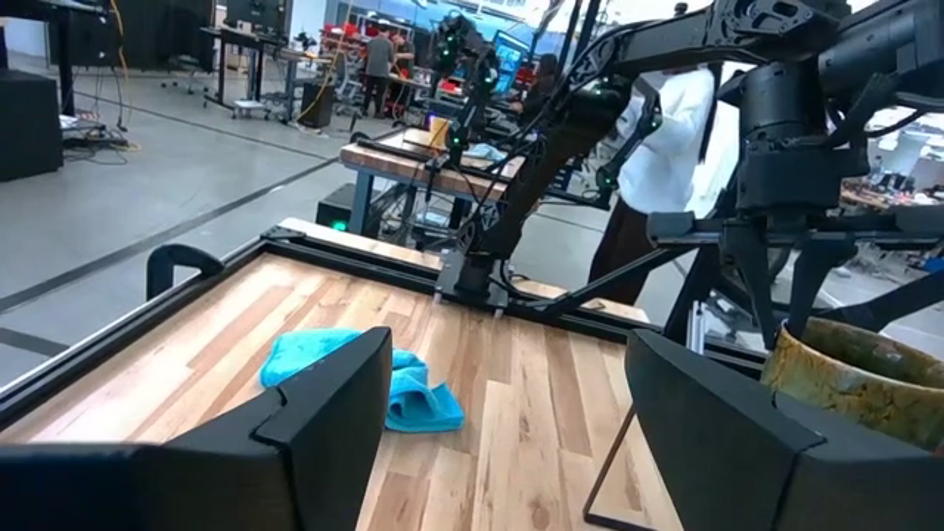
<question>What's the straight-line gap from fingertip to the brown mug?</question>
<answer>0.275 m</answer>
